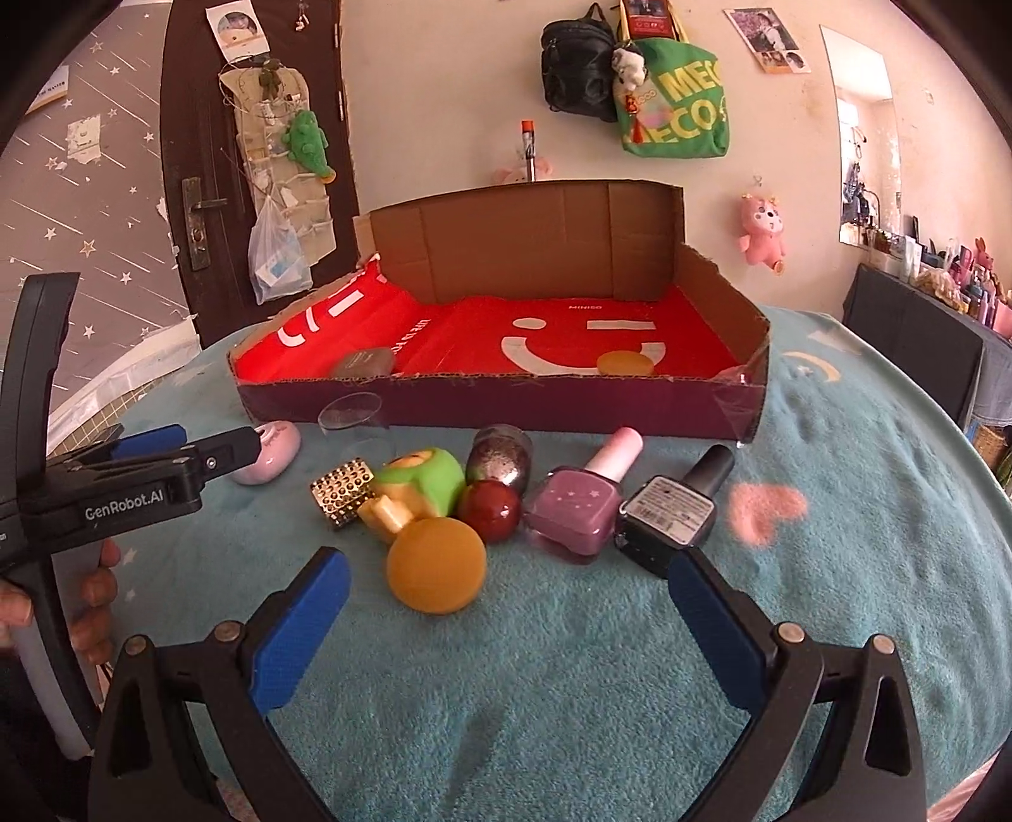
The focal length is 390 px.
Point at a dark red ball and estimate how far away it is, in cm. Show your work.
Location: (490, 506)
Endpoints: (466, 487), (514, 530)
Span in the image = √((514 - 466)² + (530 - 487)²) = 64 px
Real span ≈ 2.6 cm
Depth = focal length · real span / span in the image = 390 · 2.6 / 64 = 15.8 cm
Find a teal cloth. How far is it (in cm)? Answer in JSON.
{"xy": [563, 697], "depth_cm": 10.1}
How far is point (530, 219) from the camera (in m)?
0.369
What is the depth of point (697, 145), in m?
0.735
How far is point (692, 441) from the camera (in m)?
0.200
